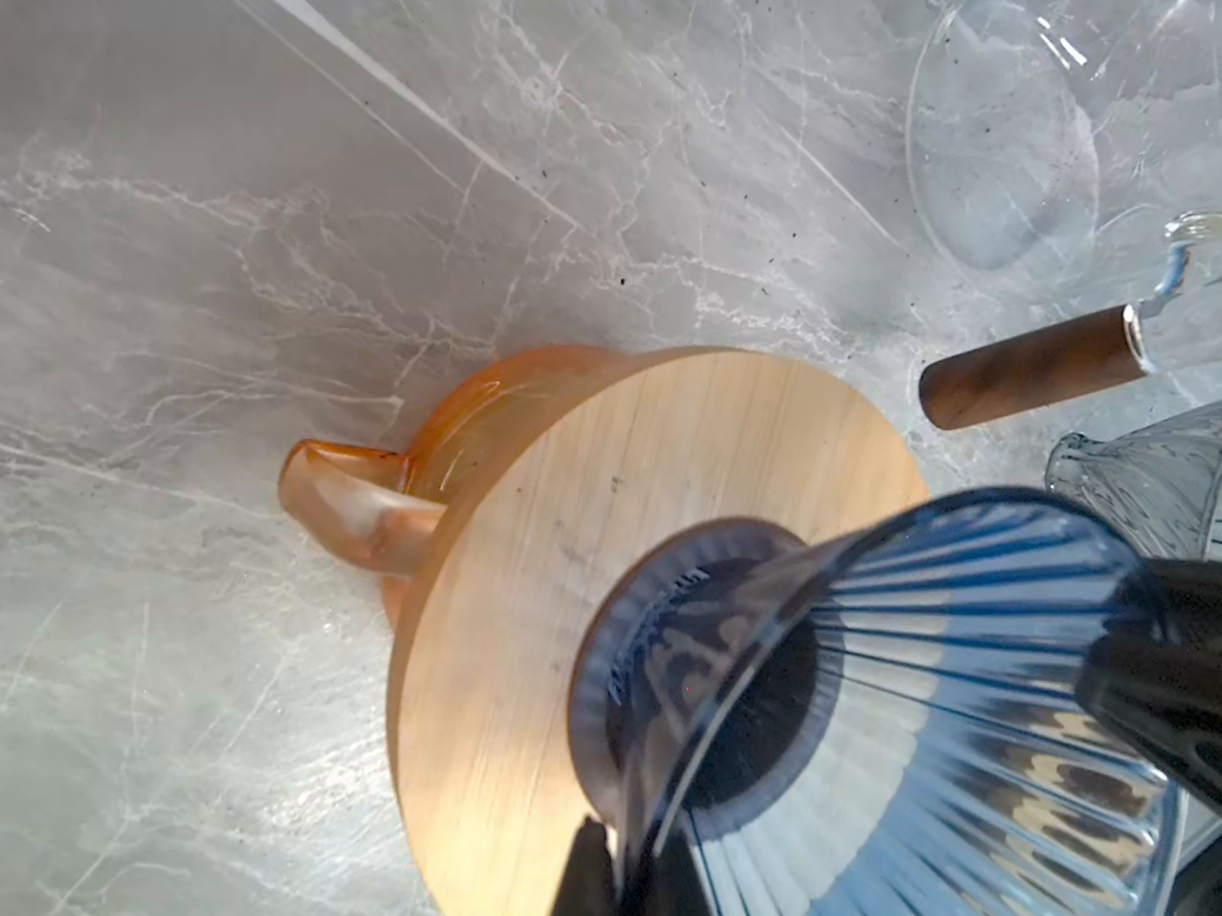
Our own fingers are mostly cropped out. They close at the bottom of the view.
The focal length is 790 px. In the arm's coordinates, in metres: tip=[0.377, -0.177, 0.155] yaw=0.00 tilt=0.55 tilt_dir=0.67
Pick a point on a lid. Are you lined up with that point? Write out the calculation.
Lid: pixel (568, 507)
Spot straight below the gripper: (510, 705)
Offset right in the picture ≈ 0.011 m
Offset up in the picture ≈ 0.031 m
Picture right, in the arm's axes = (cos(yaw), sin(yaw)) = (cos(0.00), sin(0.00)) = (1.000, 0.000)
Picture up, in the arm's axes = (-sin(yaw), cos(yaw)) = (0.000, 1.000)
Move = offset right × picture right + offset up × picture up = 0.011 × (1.000, 0.000) + 0.031 × (0.000, 1.000) = (0.011, 0.031) m
Goal = tip + move = (0.377, -0.177) + (0.011, 0.031) = (0.388, -0.146) m
Length of the move = √(0.011² + 0.031²) = 0.033 m
Lined up (within 0.02 m)? 0.033 ≥ 0.02, so no
